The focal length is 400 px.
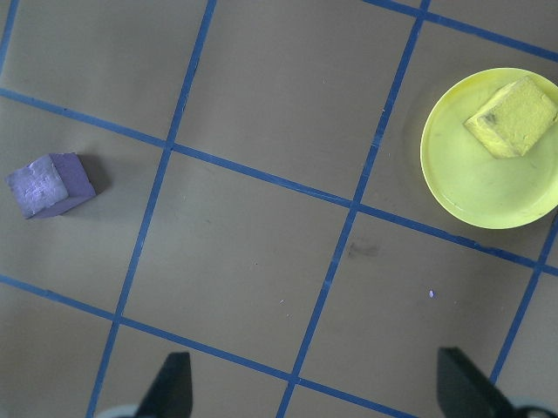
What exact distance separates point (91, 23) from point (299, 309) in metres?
0.45

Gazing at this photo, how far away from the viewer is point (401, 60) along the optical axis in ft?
1.59

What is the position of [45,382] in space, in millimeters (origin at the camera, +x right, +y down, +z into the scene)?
(-326, 240, 552)

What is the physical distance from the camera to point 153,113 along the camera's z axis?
50.9 centimetres

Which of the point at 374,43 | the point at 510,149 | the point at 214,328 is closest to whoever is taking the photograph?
the point at 510,149

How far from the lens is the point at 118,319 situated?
538mm

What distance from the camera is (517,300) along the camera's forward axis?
50.5 centimetres

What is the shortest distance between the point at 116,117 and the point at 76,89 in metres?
0.06

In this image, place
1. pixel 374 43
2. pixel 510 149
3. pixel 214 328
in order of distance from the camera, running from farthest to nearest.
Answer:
pixel 214 328 > pixel 374 43 > pixel 510 149

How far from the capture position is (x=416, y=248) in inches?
19.93

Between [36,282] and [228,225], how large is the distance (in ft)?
0.90

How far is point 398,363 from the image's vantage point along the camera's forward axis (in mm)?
521

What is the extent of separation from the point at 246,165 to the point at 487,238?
31.4 centimetres

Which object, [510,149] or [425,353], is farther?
[425,353]

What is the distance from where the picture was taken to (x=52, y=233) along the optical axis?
531 millimetres

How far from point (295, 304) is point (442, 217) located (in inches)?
8.49

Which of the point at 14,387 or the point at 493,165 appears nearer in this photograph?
the point at 493,165

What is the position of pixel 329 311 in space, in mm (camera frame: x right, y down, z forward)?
(60, 133, 520)

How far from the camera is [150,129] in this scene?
0.51 meters

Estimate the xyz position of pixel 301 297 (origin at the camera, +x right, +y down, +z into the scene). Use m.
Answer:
(0.024, 0.115, 0.521)

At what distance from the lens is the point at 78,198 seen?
19.16 inches

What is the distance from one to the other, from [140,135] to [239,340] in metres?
0.29
